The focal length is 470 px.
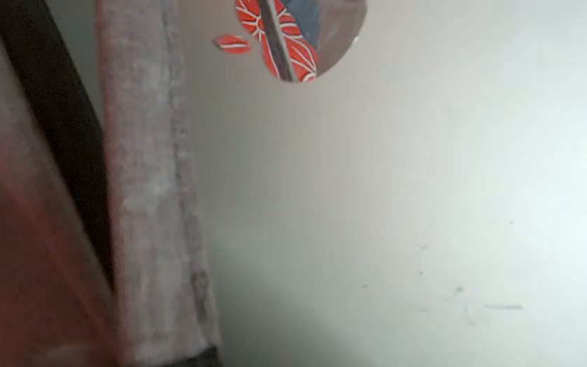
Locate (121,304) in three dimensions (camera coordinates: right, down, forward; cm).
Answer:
(-2.6, 1.7, 6.8)

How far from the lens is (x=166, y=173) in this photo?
0.074m

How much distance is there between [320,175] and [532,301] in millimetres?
58

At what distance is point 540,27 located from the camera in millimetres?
115

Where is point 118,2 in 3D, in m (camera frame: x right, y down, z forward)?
(-0.029, -0.028, 0.072)

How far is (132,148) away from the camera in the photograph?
71 millimetres

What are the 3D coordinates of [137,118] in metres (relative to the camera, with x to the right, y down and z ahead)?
(-0.025, -0.010, 0.072)

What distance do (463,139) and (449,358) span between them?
5.7 centimetres

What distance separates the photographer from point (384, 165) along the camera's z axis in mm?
127

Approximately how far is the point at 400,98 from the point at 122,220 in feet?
0.252

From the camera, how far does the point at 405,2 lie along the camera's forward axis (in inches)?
4.53

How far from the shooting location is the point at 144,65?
0.242 feet

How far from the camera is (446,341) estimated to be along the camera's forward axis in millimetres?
143

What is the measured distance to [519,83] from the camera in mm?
119

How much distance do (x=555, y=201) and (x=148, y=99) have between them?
97 millimetres

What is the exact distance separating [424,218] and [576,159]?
0.106 ft

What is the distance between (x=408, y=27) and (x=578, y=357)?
8.8 centimetres

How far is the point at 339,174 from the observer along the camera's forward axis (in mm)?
129
